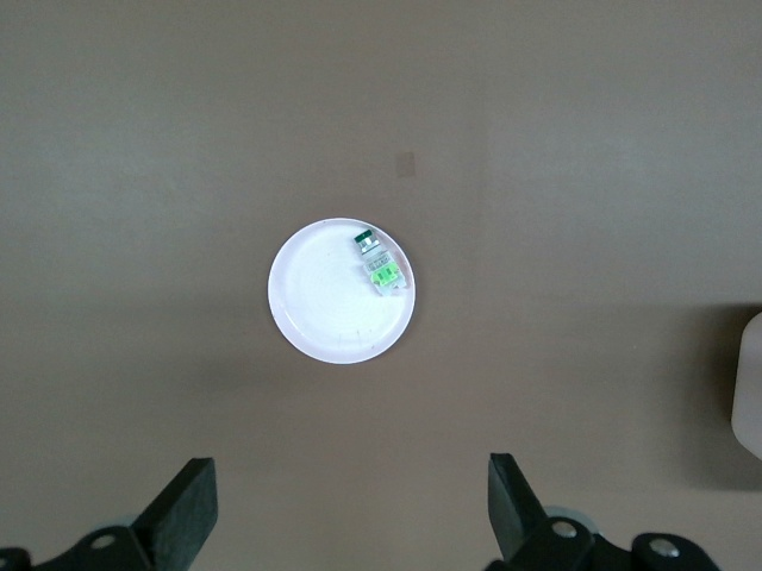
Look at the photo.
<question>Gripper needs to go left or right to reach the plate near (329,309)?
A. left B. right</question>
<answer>A. left</answer>
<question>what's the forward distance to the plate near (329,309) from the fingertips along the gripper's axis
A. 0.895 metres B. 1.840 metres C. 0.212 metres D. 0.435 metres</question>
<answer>D. 0.435 metres</answer>
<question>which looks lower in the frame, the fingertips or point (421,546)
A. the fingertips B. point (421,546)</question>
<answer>B. point (421,546)</answer>
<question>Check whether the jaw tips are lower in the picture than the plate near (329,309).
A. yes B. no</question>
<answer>A. yes</answer>
